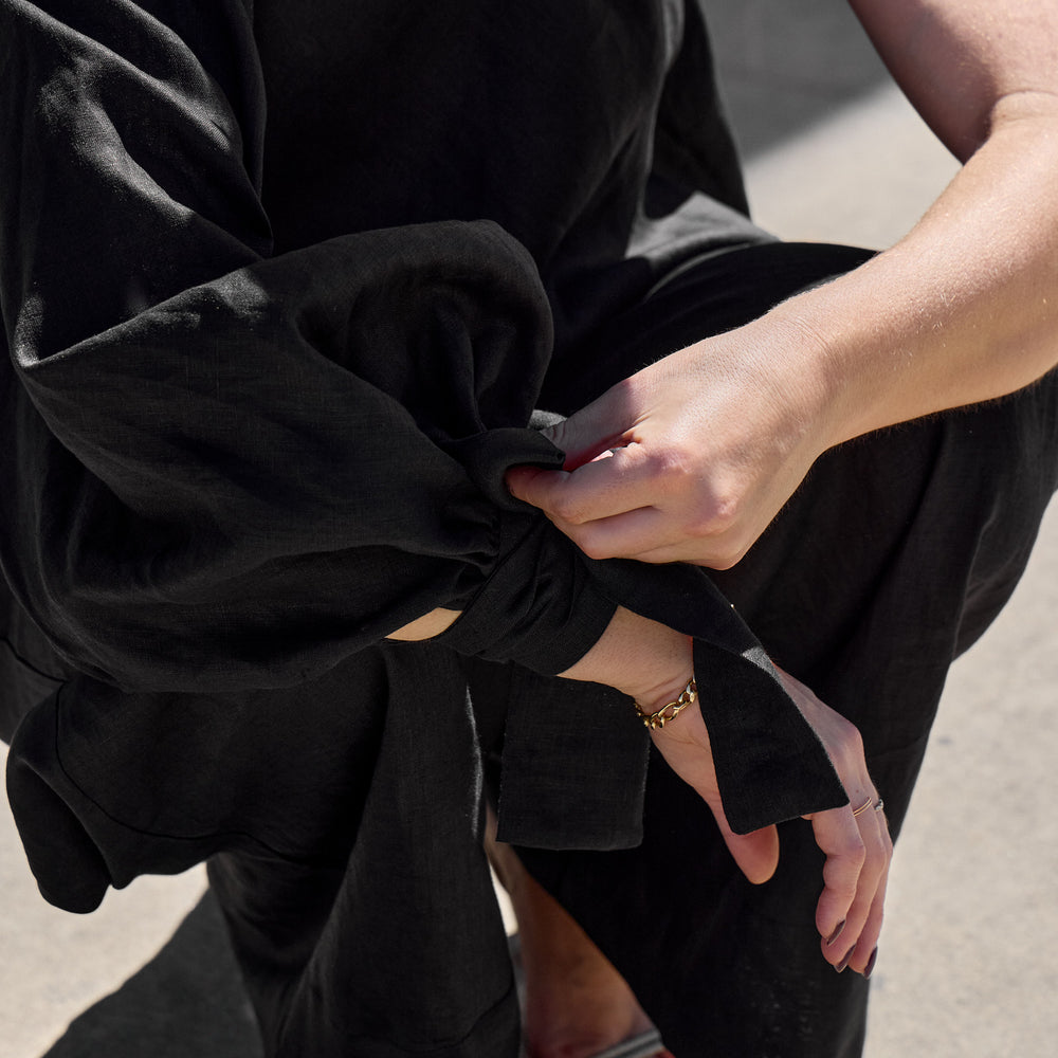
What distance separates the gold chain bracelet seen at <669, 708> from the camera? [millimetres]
approx. 856 mm

